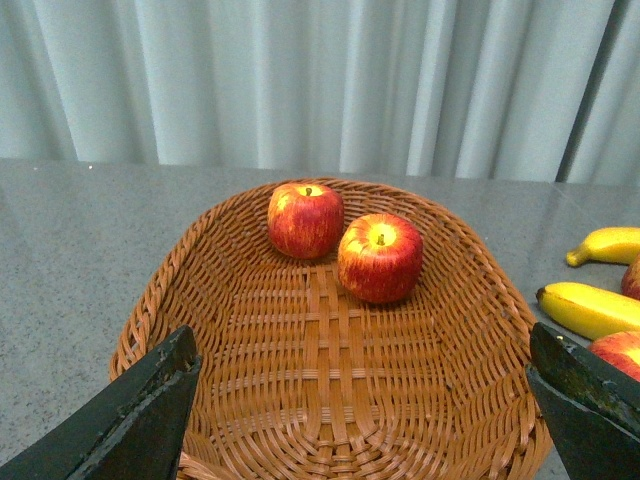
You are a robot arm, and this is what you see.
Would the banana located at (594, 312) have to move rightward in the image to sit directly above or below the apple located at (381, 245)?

No.

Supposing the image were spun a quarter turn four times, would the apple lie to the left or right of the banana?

Left.

